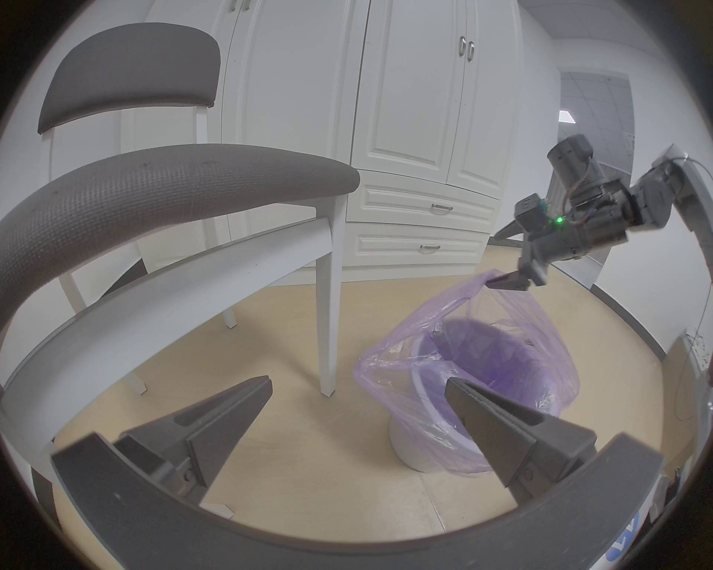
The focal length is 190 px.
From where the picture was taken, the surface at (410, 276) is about 0.904 m away.
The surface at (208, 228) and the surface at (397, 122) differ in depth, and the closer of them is the surface at (208, 228).
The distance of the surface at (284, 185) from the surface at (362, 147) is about 0.582 m.
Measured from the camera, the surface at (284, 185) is 0.102 m away.
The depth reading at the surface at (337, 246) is 0.218 m.
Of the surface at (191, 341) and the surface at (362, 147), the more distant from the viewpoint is the surface at (362, 147).
